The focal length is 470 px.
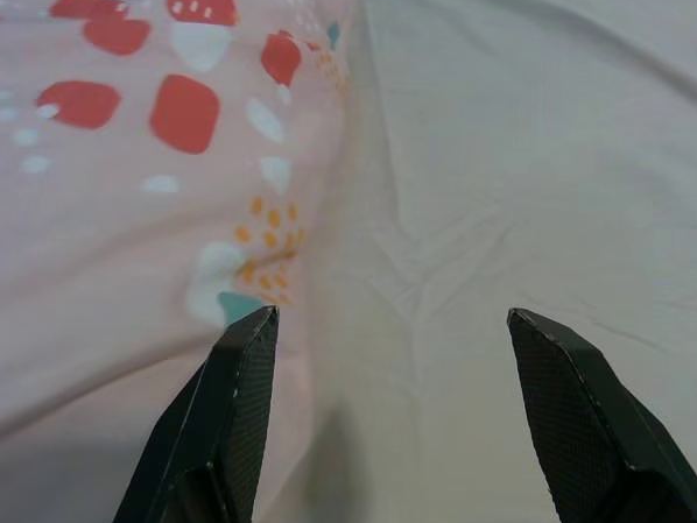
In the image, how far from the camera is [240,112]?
0.616 feet

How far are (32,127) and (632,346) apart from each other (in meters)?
0.222

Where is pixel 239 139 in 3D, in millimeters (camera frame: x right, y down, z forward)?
(-42, -47, 182)

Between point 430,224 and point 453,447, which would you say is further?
point 430,224

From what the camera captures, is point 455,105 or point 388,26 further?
point 388,26

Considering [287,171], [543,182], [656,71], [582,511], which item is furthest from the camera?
[656,71]

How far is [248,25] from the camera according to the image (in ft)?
0.696

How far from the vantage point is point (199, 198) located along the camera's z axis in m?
0.157

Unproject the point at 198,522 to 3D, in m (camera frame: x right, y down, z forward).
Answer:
(-0.022, 0.038, 0.069)

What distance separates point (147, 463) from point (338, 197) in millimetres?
192

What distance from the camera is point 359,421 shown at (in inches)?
6.68

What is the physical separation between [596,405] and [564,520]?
2.4 cm

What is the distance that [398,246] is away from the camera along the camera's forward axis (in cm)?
22.5

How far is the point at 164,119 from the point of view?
16.3 centimetres

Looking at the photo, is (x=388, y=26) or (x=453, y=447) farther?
(x=388, y=26)

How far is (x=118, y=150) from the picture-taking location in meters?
0.147

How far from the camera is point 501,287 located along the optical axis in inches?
8.20

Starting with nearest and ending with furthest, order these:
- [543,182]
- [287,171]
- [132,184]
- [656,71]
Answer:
1. [132,184]
2. [287,171]
3. [543,182]
4. [656,71]

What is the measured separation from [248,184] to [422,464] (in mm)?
116

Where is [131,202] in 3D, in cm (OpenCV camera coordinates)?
(-6.4, -1.8, 14.0)

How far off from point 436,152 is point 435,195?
3.9 cm

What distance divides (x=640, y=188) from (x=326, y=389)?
0.196 m

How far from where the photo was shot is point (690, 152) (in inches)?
10.44
